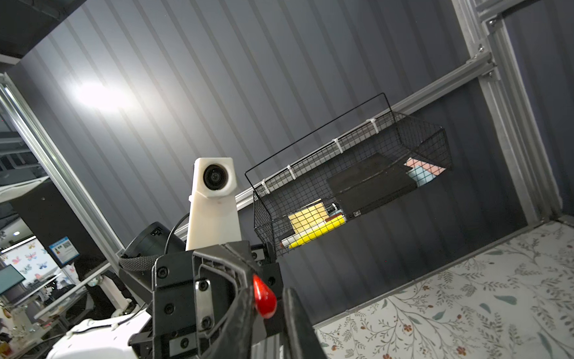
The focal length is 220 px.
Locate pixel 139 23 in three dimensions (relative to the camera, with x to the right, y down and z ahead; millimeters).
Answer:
(-341, -337, 474)

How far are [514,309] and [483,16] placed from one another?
0.53 meters

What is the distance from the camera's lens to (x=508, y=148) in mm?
537

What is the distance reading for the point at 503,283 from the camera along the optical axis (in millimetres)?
487

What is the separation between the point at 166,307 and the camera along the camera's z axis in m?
0.14

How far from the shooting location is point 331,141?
1.762ft

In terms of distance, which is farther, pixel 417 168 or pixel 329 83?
pixel 329 83

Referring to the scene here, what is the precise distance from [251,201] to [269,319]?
44.2cm

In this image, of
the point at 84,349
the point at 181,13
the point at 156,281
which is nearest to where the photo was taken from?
the point at 156,281

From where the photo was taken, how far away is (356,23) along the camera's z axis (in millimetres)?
490

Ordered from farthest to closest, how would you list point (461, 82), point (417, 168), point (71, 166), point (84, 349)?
point (71, 166) → point (461, 82) → point (417, 168) → point (84, 349)

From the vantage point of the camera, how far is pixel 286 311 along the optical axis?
79 millimetres

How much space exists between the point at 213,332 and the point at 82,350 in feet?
0.84

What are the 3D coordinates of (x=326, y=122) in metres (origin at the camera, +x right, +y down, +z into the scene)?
(0.093, -0.127, 0.531)

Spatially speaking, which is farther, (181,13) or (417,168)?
(181,13)

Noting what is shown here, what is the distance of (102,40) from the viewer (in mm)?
480

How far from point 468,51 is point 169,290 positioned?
68.1cm

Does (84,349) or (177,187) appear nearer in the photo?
(84,349)

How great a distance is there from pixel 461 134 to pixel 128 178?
82.5 centimetres

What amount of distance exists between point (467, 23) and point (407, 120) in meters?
0.21

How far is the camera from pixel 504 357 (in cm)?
39.2

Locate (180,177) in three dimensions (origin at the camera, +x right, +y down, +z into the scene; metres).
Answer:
(-0.277, -0.006, 0.552)

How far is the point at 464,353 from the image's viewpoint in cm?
41.8
